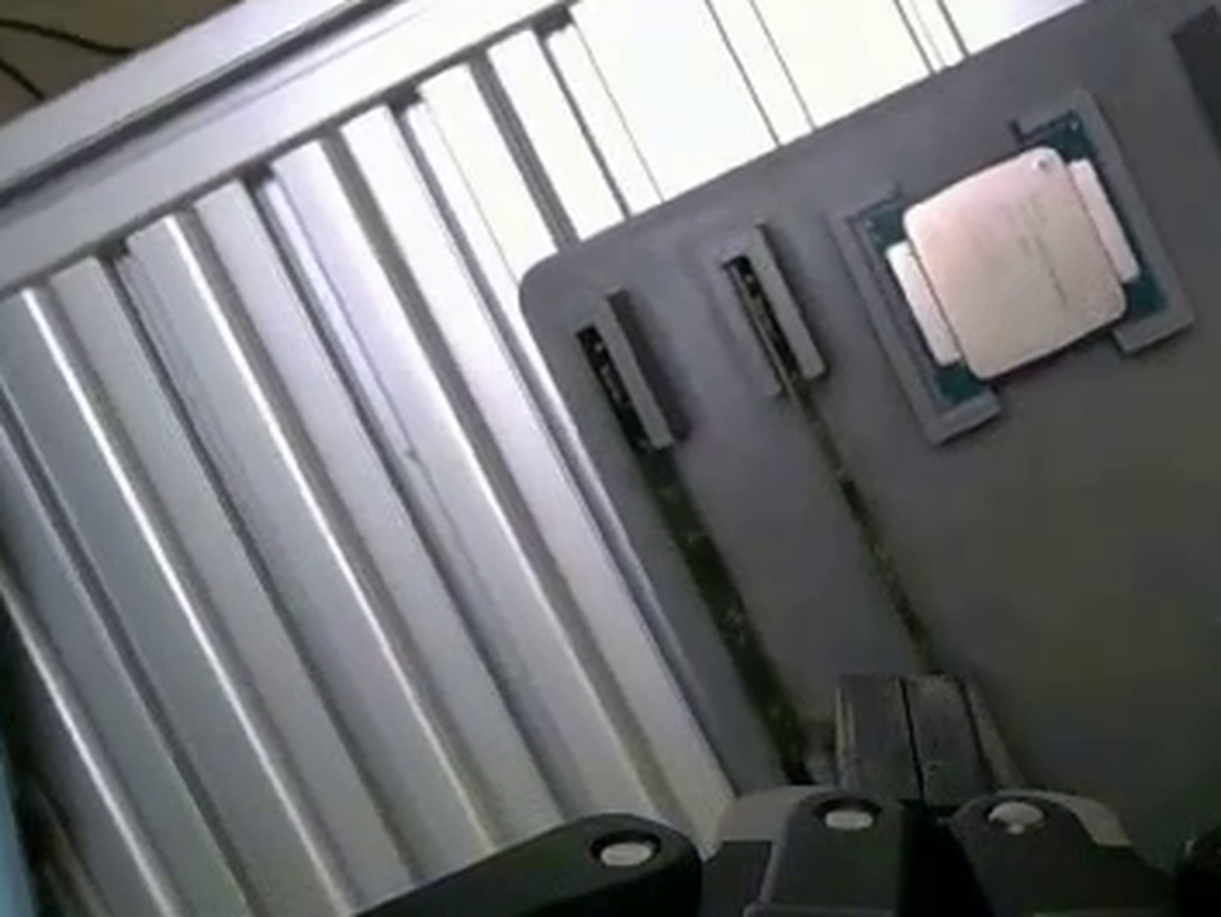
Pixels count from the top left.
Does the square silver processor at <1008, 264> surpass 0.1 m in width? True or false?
False.
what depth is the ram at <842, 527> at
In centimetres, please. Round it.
31 cm or so.
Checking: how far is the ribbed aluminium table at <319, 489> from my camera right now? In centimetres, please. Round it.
Roughly 33 cm.
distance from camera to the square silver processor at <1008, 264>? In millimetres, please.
297 mm from the camera.
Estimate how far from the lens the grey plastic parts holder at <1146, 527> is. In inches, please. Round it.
It's roughly 12 in from the lens.
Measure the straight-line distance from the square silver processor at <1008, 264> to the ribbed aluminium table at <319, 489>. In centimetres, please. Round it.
About 17 cm.
